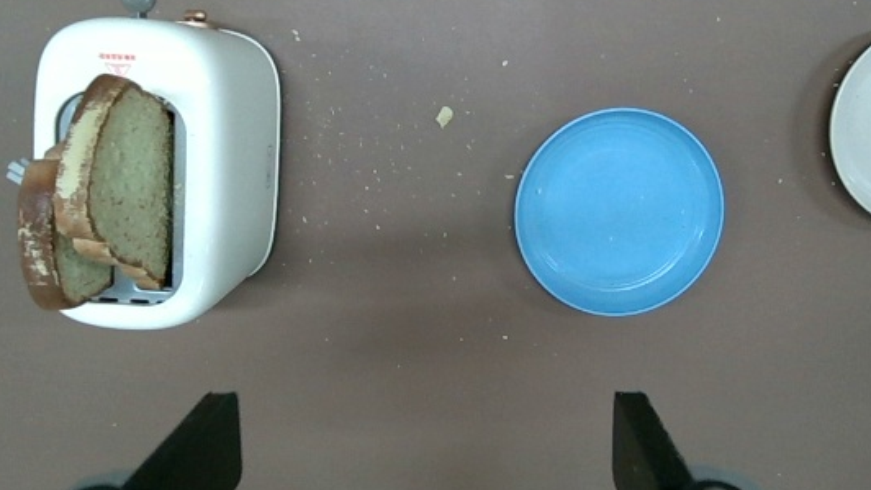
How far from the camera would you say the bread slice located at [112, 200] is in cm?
37.7
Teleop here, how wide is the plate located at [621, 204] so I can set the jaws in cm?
19.8
